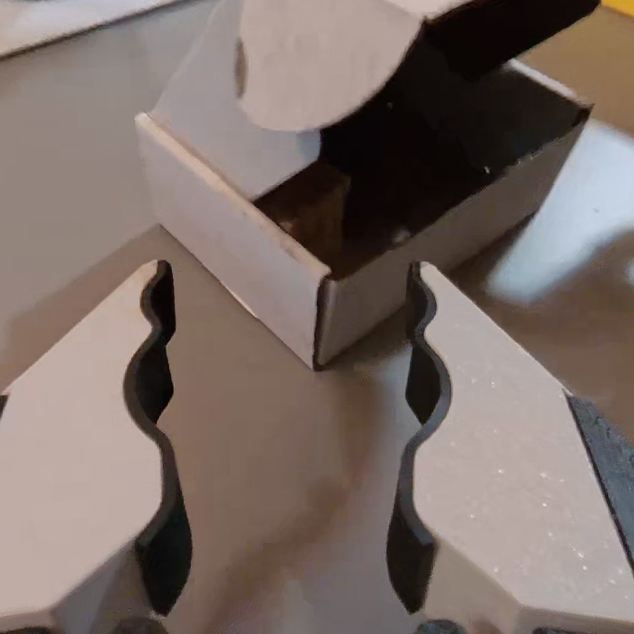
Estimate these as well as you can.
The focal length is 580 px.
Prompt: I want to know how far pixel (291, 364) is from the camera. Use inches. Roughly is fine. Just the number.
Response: 9

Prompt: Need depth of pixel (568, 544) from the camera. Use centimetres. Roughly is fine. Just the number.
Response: 7

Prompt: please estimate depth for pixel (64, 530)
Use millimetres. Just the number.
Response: 70

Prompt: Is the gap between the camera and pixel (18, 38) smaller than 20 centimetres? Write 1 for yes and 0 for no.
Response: 0

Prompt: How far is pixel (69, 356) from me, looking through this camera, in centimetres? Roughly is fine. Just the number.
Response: 10

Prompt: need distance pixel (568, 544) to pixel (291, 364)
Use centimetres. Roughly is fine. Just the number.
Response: 16

